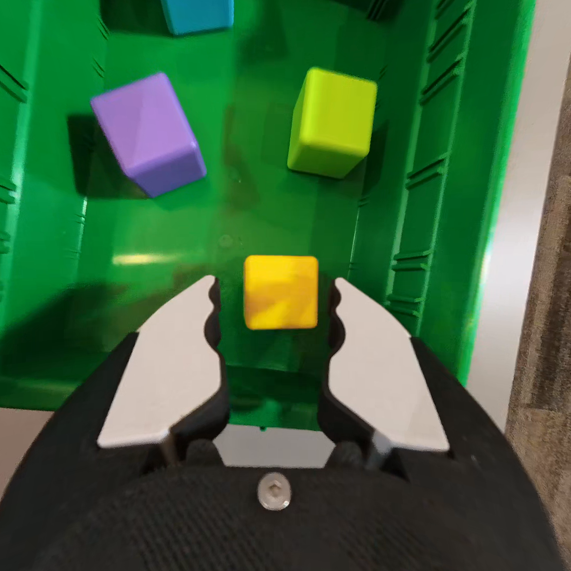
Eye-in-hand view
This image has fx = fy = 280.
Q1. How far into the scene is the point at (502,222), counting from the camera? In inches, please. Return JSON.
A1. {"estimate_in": 9.3}

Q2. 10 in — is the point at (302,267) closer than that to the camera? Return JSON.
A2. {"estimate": true}

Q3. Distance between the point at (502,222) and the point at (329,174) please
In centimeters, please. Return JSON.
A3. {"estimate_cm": 15.2}

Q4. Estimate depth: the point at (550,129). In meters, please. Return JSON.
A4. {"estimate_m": 0.242}

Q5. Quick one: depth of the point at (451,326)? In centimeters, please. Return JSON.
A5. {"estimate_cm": 12.2}

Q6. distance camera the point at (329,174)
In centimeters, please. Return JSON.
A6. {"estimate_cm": 19.8}

